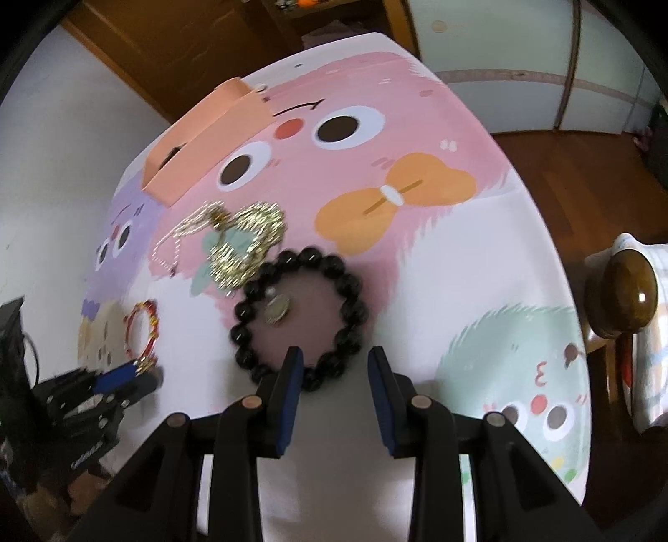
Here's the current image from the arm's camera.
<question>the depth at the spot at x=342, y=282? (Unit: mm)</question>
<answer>141 millimeters</answer>
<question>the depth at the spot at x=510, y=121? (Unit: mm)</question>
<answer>758 millimeters</answer>
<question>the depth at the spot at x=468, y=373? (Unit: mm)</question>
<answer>111 millimeters</answer>
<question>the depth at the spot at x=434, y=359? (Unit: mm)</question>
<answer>120 millimeters</answer>
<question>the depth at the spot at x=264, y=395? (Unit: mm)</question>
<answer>86 millimeters</answer>
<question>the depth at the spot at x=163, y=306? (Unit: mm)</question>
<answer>204 millimeters</answer>
